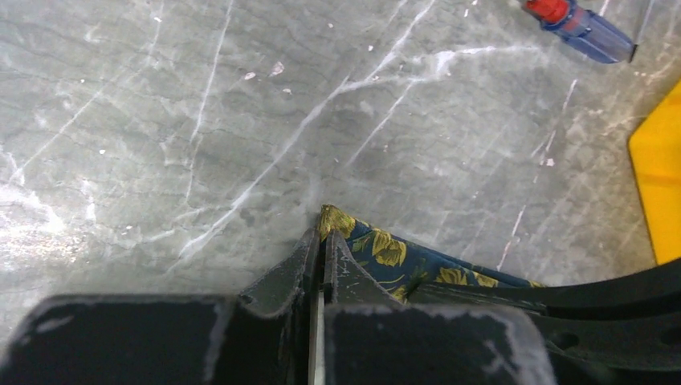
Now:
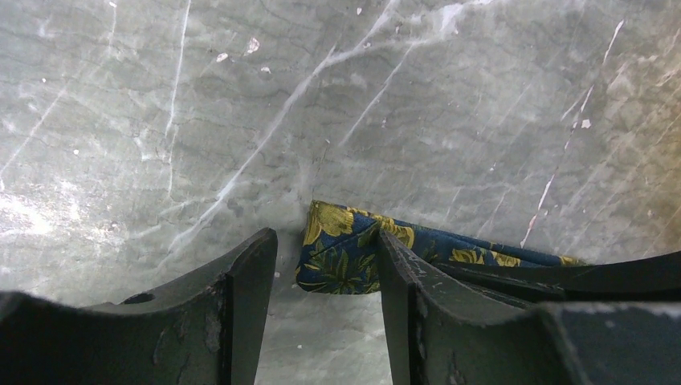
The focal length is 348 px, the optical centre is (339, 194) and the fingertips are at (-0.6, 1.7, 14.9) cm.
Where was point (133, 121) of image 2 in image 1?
[161, 127]
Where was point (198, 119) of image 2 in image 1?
[222, 130]
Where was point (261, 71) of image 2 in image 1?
[283, 92]
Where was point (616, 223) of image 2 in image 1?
[575, 253]
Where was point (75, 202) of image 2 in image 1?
[93, 201]
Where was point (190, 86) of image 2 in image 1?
[218, 99]
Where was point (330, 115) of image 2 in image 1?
[340, 136]
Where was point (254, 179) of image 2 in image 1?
[268, 191]
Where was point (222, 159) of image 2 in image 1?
[239, 169]
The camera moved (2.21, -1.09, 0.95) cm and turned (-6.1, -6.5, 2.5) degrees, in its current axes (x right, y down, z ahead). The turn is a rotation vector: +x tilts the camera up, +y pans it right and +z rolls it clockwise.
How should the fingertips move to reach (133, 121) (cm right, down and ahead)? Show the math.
In image 1: (161, 127)
Lens distortion: small
Without the rotation = (161, 127) rotated by (6.1, 6.5, -2.5) degrees = (201, 99)
Shift in x = 201 - 133 = 68 px
Pixels from centre = 201 - 339 = -138 px
Depth = (focal length * move right - pixels from centre * move ahead) / shift = (348 * 2.21 - (-138) * 0.95) / 68 = (769.08 - (-131.1)) / 68 = 900.18 / 68 = 13.2 cm
Right of the camera = (x - centre x) * depth / focal length = (133 - 339) * 13.2 / 348 = -7.8 cm
Down from the camera = (y - centre y) * depth / focal length = (121 - 194) * 13.2 / 348 = -2.8 cm
Offset = (right, down, depth) - fingertips = (-7.8, -2.8, 13.2) - (-0.6, 1.7, 14.9) = (-7.2, -4.5, -1.7) cm
Between the fingers? no
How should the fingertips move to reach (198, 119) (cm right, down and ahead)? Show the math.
In image 1: (222, 130)
Lens distortion: small
Without the rotation = (222, 130) rotated by (6.1, 6.5, -2.5) degrees = (259, 98)
Shift in x = 259 - 198 = 61 px
Pixels from centre = 259 - 339 = -80 px
Depth = (focal length * move right - pixels from centre * move ahead) / shift = (348 * 2.21 - (-80) * 0.95) / 61 = (769.08 - (-76)) / 61 = 845.08 / 61 = 13.9 cm
Right of the camera = (x - centre x) * depth / focal length = (198 - 339) * 13.9 / 348 = -5.6 cm
Down from the camera = (y - centre y) * depth / focal length = (119 - 194) * 13.9 / 348 = -3.0 cm
Offset = (right, down, depth) - fingertips = (-5.6, -3.0, 13.9) - (-0.6, 1.7, 14.9) = (-5.0, -4.7, -1.0) cm
Between the fingers? no
